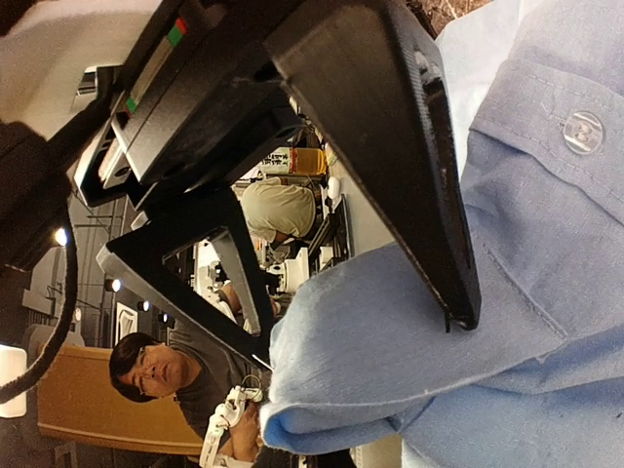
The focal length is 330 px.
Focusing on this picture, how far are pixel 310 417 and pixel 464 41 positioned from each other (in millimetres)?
358

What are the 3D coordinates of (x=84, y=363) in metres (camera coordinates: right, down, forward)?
(-1.638, 0.964, 2.004)

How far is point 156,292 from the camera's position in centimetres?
10.3

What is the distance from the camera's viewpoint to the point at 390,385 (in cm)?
6.5

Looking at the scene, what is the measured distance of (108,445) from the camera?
1.839 m

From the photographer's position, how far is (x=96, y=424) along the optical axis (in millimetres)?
1809

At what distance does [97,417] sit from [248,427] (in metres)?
1.843

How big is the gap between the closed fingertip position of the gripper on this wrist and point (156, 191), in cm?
8.7

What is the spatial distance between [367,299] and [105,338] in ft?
13.686

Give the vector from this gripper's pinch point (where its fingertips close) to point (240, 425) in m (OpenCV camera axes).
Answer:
(-0.175, 0.479, 0.720)

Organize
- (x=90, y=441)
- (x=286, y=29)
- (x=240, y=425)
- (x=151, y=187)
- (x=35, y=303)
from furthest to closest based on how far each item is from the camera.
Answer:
(x=35, y=303) → (x=90, y=441) → (x=240, y=425) → (x=151, y=187) → (x=286, y=29)

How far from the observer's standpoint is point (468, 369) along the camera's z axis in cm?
6.7

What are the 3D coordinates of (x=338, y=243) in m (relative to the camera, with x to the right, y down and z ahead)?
(0.082, 0.020, 0.764)

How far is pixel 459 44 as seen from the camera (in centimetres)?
28.5

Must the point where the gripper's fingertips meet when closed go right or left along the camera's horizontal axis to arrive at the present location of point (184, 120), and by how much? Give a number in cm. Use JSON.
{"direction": "left", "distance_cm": 2.3}

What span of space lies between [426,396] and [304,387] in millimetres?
27

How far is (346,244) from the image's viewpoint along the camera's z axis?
71.5 centimetres

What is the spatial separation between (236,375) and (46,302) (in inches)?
106.38

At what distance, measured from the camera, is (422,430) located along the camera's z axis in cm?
6.6

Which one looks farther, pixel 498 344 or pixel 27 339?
pixel 27 339

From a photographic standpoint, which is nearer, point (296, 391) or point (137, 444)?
point (296, 391)

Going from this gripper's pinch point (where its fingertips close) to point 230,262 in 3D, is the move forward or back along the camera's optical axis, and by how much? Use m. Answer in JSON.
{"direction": "forward", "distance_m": 0.043}

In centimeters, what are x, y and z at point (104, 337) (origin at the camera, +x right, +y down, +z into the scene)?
(-232.1, 121.0, 331.3)

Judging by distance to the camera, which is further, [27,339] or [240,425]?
[27,339]

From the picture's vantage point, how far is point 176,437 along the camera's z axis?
1.902 m

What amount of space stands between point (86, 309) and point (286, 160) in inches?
135.17

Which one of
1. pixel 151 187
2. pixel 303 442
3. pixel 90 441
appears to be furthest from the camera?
pixel 90 441
